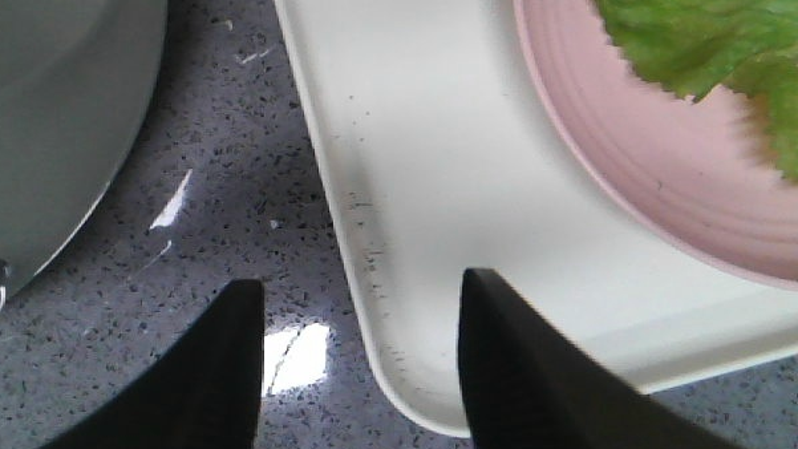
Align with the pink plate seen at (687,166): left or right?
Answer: right
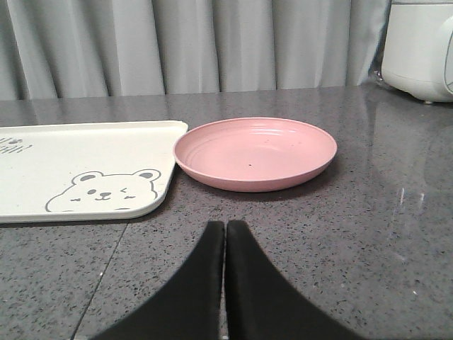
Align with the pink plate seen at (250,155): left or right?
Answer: right
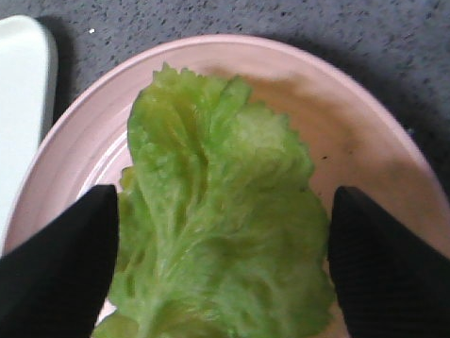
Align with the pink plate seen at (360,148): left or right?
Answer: right
